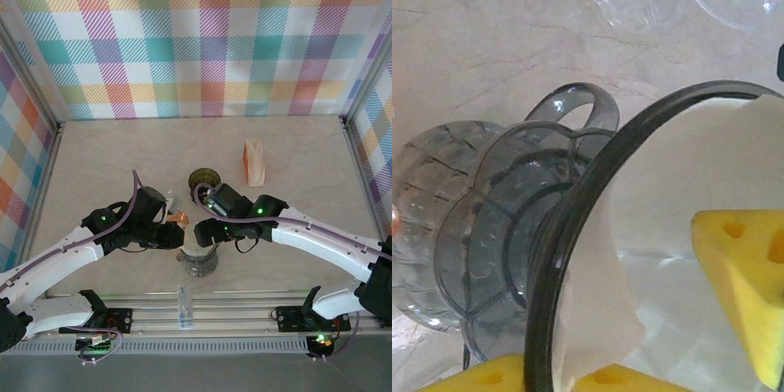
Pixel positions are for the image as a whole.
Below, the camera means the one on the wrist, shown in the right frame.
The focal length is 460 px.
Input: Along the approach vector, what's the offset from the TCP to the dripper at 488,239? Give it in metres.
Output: 0.065 metres
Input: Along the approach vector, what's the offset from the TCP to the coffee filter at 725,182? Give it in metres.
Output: 0.045 metres
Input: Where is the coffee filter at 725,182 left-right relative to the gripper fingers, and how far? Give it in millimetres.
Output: right 48 millimetres
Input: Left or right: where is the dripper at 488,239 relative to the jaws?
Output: left
